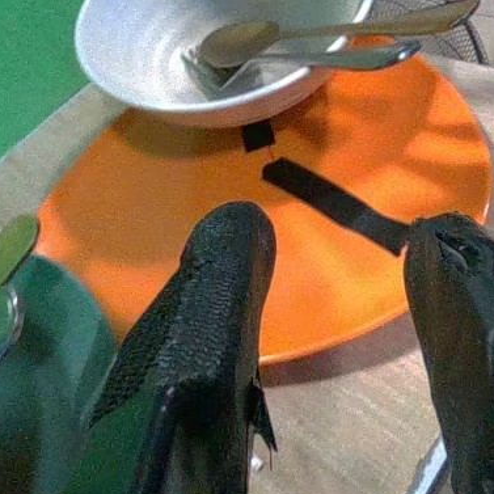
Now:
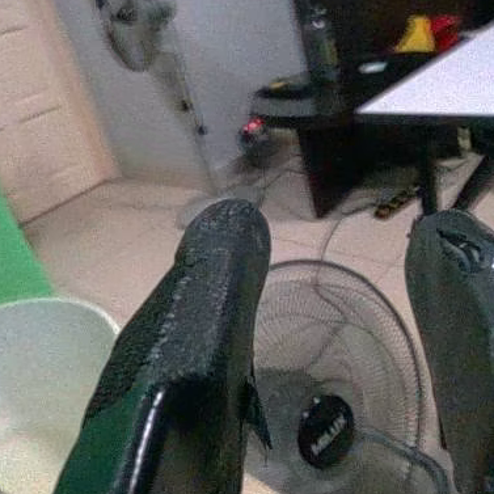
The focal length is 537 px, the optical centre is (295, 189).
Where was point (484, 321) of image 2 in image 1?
on the gripper
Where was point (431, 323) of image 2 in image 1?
on the gripper
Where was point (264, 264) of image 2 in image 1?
on the gripper
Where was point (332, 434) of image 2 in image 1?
hidden
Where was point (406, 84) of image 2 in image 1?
out of view
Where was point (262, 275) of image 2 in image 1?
on the gripper
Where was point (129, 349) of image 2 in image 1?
on the gripper
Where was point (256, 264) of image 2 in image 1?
on the gripper
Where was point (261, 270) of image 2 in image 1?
on the gripper
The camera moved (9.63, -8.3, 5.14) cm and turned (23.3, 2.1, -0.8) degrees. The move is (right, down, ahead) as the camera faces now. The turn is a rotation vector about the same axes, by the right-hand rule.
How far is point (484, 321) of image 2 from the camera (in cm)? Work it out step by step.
Same point in image 1: it moves with the camera, so can't triangulate
Depth: about 6.7 cm
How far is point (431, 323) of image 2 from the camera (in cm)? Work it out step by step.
Same point in image 1: it moves with the camera, so can't triangulate
Depth: about 8.1 cm
